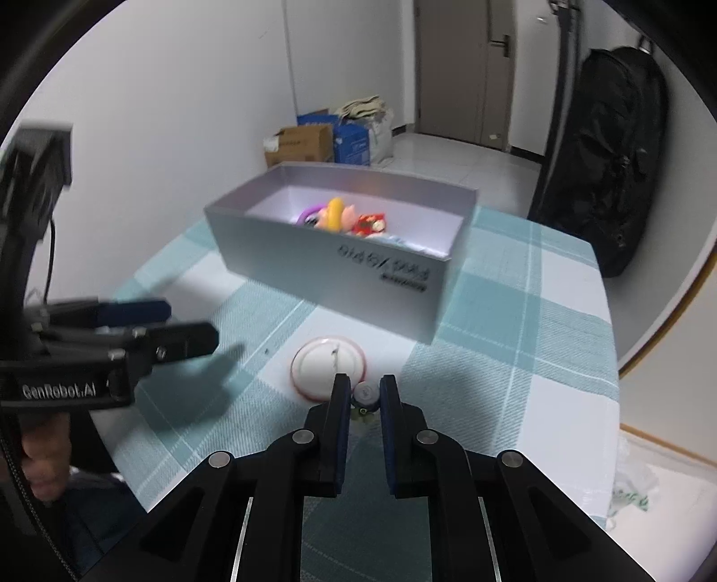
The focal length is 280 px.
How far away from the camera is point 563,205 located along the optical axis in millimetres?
341

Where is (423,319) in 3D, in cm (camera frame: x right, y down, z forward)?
(3.1, 0.4, 14.5)

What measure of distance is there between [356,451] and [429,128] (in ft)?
8.578

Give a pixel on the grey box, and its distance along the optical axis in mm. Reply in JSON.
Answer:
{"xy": [332, 273], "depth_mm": 154}

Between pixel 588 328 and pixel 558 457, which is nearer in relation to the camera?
pixel 558 457

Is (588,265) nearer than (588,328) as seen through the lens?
No

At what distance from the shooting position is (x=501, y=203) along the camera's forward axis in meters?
1.160

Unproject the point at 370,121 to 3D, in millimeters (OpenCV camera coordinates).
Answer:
(26, -972, 1170)

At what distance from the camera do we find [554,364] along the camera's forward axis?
0.141 meters

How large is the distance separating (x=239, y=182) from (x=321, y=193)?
1.007 meters

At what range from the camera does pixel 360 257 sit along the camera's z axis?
5.32 inches

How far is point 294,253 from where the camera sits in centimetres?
15.8

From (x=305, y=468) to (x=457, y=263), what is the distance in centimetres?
14.1

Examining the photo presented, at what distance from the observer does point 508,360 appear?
14.7 cm

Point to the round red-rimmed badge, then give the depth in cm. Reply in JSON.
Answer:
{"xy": [328, 365], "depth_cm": 15.1}

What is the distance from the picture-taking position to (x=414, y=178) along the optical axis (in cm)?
18.6

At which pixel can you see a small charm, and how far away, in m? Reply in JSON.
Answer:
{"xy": [365, 395], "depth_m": 0.111}

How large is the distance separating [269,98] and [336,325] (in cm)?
125.6

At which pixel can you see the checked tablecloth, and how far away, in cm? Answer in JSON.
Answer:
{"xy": [516, 358], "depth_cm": 14.7}

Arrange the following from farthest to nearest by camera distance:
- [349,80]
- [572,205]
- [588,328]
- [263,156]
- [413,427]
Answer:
[349,80] → [263,156] → [572,205] → [588,328] → [413,427]

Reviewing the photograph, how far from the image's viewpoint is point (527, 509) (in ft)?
0.145
